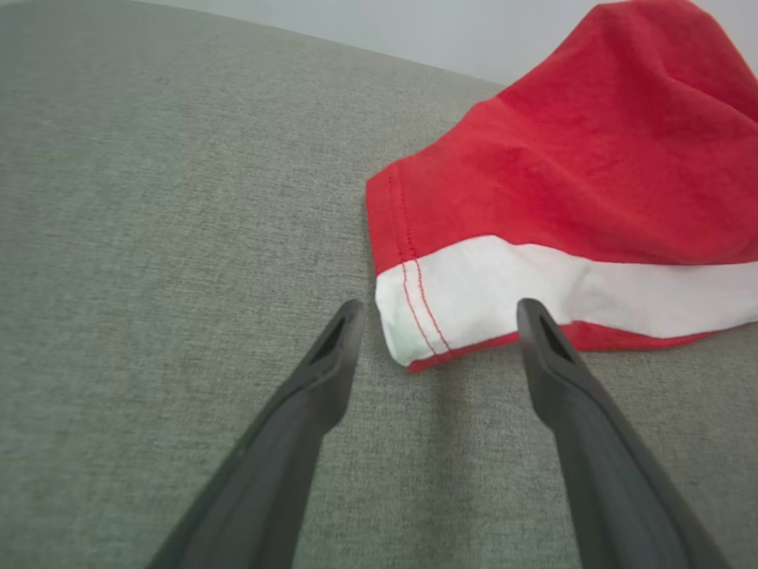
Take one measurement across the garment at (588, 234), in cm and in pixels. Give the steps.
True size: about 13.9 cm
Edges: (487, 101), (673, 345)
Size in the image = sqrt((673 - 487)^2 + (345 - 101)^2) = 307 px
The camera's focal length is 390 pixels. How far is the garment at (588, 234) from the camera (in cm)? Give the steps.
Depth = focal length * true size / size in the image = 390 * 13.9 / 307 = 17.7 cm
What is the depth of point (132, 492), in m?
0.094
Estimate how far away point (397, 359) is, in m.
0.119
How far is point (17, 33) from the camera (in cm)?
22.4
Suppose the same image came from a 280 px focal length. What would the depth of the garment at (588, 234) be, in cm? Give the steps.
Depth = focal length * true size / size in the image = 280 * 13.9 / 307 = 12.7 cm
